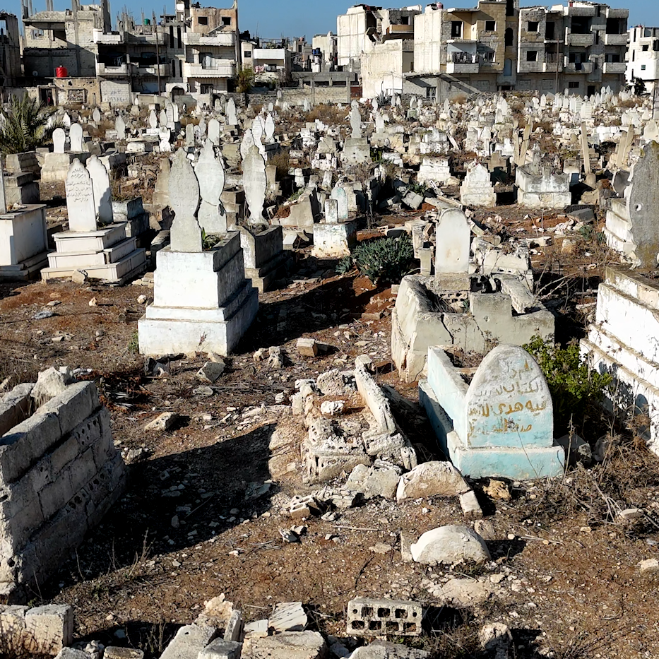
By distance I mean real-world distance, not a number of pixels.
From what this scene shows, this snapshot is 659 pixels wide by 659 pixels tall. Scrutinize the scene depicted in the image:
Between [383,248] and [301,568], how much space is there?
7.10m

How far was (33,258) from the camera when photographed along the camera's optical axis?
515 inches

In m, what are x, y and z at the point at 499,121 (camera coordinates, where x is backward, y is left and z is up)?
(-30.38, -6.48, 7.91)

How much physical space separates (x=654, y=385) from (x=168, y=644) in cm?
410

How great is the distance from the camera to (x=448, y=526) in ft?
15.4

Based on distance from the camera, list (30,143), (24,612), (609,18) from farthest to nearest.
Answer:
1. (609,18)
2. (30,143)
3. (24,612)

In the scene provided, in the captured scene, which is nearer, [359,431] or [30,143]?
[359,431]

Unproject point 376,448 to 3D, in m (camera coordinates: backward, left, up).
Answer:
(-5.61, -0.33, -0.83)

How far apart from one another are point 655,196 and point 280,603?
464 cm

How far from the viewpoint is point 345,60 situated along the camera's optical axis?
67503 millimetres

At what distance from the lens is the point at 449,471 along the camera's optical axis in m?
5.25

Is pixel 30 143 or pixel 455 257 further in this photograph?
pixel 30 143

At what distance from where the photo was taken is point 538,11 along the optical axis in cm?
5547

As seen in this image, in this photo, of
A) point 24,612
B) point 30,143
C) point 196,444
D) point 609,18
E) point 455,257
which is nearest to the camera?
point 24,612

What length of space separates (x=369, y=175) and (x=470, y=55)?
3879 cm

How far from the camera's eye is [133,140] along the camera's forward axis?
86.5 ft

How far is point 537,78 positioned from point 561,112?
2139 centimetres

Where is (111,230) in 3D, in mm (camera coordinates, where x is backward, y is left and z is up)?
(-12479, 3365, 1527)

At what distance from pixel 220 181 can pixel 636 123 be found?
21.3m

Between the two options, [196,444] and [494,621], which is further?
[196,444]

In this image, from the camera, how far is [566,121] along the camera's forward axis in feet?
107

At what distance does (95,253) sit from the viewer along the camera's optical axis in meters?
12.3

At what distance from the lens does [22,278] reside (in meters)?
12.6
